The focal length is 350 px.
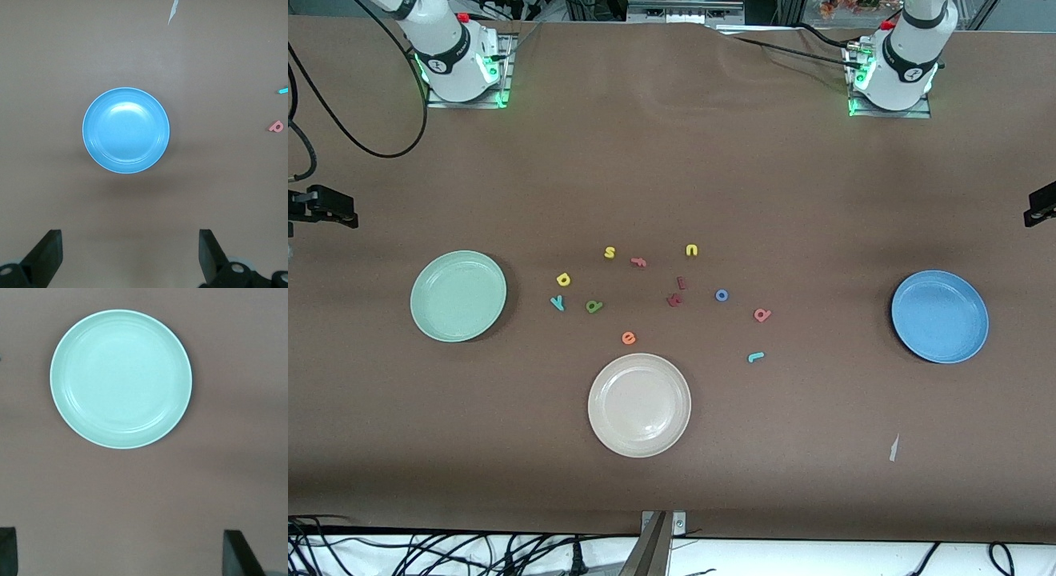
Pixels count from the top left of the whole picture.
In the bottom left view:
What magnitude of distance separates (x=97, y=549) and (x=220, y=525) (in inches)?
8.46

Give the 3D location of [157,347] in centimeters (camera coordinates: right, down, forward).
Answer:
(1.9, -11.9, 48.7)

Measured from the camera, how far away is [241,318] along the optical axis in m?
0.47

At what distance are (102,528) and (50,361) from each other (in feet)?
0.95

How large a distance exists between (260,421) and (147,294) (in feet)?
0.81

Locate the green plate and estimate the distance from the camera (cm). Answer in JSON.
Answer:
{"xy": [121, 379], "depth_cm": 50.8}

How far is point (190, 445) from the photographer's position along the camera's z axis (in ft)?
1.77

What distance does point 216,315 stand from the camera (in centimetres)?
47.3

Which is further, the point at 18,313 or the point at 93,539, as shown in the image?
the point at 93,539

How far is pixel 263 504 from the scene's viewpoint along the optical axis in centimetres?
56.8

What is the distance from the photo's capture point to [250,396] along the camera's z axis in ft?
1.67

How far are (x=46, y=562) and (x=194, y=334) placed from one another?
466 mm

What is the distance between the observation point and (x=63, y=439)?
552 millimetres

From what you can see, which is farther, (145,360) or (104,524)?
(104,524)

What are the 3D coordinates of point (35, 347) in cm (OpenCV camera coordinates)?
(-15.8, -12.4, 50.4)

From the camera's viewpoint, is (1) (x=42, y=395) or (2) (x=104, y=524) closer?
(1) (x=42, y=395)

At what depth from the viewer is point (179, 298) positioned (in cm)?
46.8

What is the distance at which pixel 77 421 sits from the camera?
52.2 cm
